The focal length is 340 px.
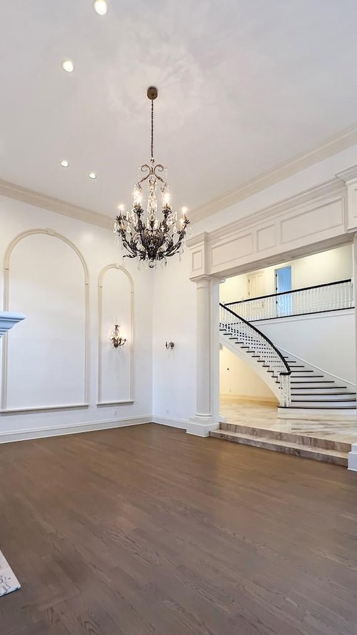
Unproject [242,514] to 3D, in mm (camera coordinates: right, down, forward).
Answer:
(561, 1721, 2991)

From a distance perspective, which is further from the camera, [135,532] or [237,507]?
[237,507]

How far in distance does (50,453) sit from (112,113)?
4756 mm

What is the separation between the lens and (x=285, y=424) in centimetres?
644

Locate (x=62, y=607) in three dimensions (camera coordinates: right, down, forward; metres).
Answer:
(-0.62, 1.55, 1.80)

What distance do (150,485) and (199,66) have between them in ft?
14.8

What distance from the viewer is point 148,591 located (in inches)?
76.7

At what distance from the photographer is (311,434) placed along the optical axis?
543 centimetres

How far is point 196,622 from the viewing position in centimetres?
172

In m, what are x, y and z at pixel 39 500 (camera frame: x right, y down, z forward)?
(-1.33, 1.76, 3.22)

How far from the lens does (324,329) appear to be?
32.7 ft

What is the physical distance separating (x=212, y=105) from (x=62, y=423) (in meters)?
5.67

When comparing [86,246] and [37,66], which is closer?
[37,66]

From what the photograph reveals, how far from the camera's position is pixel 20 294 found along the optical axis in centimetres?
592

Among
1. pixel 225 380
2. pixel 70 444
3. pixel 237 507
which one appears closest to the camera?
pixel 237 507

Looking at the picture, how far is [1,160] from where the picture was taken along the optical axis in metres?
5.18

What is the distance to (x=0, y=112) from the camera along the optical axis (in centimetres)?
419

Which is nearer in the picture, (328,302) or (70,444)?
(70,444)

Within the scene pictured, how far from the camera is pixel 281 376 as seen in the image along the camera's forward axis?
857 cm

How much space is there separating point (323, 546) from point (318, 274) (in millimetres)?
11171

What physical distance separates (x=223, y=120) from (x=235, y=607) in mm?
4811

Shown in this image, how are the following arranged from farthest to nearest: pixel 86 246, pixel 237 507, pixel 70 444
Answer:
pixel 86 246, pixel 70 444, pixel 237 507

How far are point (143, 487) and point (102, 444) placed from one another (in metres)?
2.16
